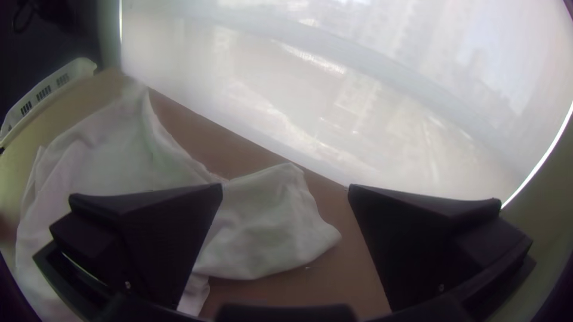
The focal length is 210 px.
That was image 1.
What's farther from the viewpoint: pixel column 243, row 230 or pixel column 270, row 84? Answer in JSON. {"answer": "pixel column 270, row 84"}
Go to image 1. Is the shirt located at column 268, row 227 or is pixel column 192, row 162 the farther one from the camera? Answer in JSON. {"answer": "pixel column 192, row 162"}
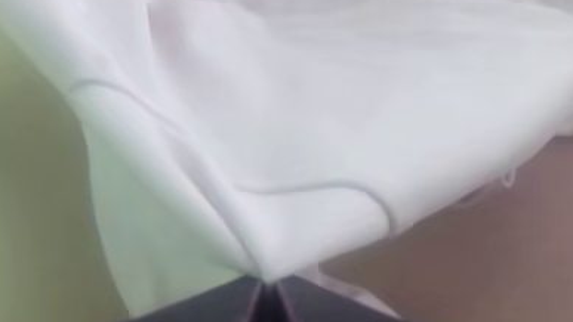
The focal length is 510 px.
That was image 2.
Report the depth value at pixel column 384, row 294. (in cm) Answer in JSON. {"answer_cm": 29.2}
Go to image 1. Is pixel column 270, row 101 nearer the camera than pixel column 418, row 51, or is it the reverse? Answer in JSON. {"answer": "pixel column 418, row 51"}
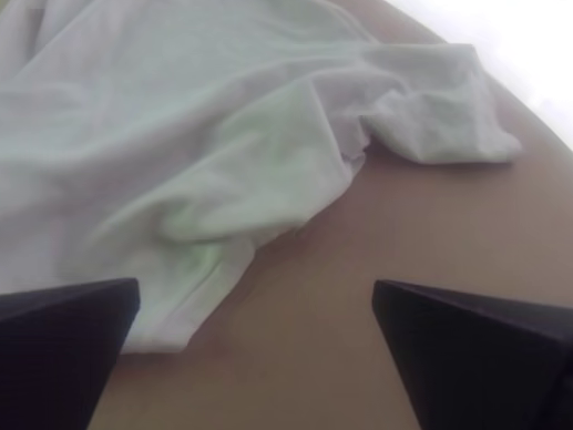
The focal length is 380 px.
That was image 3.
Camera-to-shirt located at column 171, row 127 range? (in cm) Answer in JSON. {"answer_cm": 30.5}
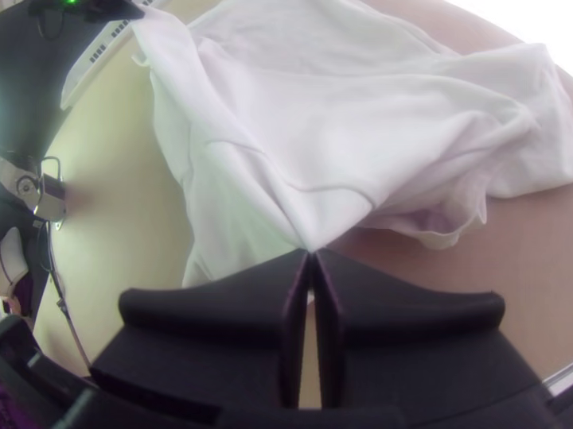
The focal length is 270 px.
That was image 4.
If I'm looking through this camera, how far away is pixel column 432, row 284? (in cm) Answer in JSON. {"answer_cm": 19.1}
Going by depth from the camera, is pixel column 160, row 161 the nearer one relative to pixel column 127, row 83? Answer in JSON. {"answer": true}
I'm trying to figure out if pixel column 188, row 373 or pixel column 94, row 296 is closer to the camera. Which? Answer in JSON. {"answer": "pixel column 188, row 373"}
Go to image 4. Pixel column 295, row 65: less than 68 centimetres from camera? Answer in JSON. {"answer": true}
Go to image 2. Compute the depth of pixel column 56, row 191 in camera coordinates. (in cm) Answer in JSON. {"answer_cm": 37.1}
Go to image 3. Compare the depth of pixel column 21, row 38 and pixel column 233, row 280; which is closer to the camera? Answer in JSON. {"answer": "pixel column 233, row 280"}
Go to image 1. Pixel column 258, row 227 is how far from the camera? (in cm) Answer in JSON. {"answer_cm": 24.1}
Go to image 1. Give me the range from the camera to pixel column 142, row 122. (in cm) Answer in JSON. {"answer_cm": 36.7}
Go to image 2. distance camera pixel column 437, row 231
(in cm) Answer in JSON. {"answer_cm": 29.6}
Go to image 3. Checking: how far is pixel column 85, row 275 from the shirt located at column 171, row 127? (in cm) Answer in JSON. {"answer_cm": 14.1}
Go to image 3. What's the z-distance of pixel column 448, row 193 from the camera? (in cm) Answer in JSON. {"answer_cm": 34.3}
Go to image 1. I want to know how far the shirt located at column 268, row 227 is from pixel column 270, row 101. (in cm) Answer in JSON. {"answer_cm": 44.0}
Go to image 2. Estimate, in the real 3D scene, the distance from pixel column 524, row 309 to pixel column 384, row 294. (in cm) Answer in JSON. {"answer_cm": 8.6}
